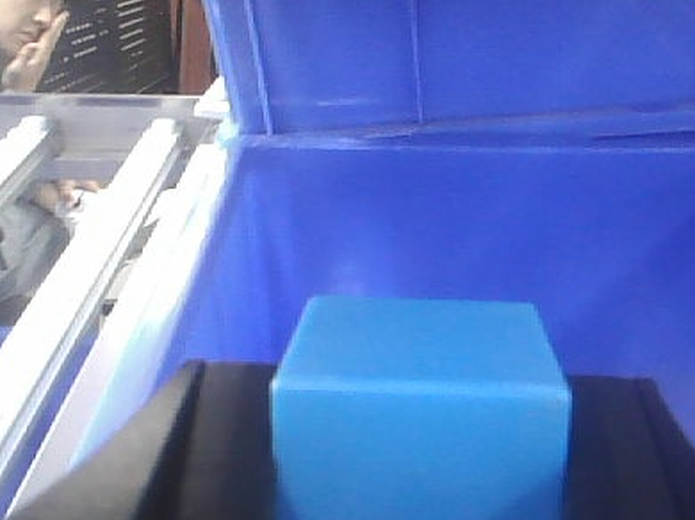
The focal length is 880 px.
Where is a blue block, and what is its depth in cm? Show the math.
Location: (419, 412)
Opposite edges: (279, 468), (562, 478)
Span in the image = √((562 - 279)² + (478 - 468)²) = 283 px
Physical span ≈ 3.3 cm
Depth = focal length × physical span / span in the image = 880 × 3.3 / 283 = 10.3 cm
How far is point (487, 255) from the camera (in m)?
0.60
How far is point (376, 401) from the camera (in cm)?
10.2
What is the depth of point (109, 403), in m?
0.33
